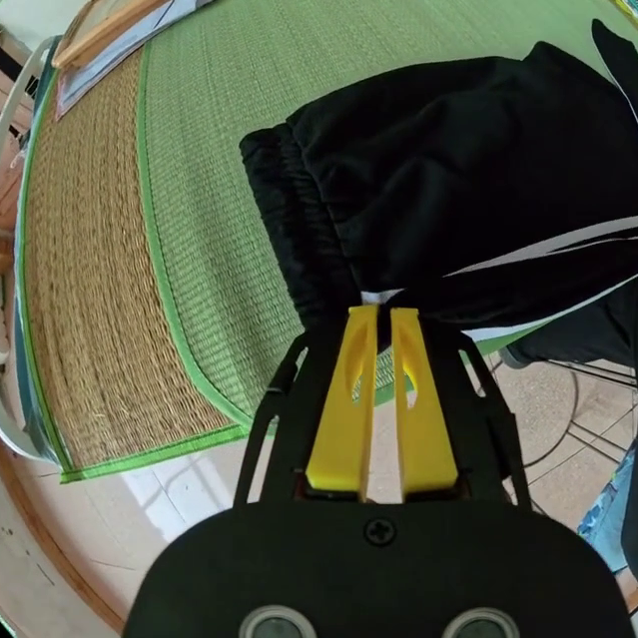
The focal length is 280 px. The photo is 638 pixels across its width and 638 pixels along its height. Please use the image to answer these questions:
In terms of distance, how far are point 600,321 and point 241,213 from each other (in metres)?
0.533

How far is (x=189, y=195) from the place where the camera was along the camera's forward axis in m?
0.274

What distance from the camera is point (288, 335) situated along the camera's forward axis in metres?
0.259

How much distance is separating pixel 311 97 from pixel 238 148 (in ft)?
0.325

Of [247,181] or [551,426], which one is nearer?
[247,181]

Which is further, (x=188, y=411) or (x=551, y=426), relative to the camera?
(x=551, y=426)

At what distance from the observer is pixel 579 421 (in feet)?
2.376

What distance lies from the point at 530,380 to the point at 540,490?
517 millimetres

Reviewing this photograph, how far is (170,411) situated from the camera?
10.96 inches

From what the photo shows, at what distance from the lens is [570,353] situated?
15.79 inches

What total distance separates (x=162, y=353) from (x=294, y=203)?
202 millimetres

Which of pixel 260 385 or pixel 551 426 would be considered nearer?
pixel 260 385

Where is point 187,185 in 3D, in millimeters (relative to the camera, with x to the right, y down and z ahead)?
(-149, -141, 275)

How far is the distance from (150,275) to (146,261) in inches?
0.68

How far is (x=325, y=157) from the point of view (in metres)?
0.226

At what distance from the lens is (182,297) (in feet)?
0.899

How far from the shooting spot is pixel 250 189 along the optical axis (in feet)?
0.878

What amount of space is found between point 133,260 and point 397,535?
0.349 meters

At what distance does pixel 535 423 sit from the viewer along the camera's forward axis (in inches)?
29.36

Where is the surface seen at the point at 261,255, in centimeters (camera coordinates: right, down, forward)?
(-5.6, -6.0, 26.5)

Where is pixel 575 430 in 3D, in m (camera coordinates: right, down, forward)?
(0.966, 0.448, 0.727)
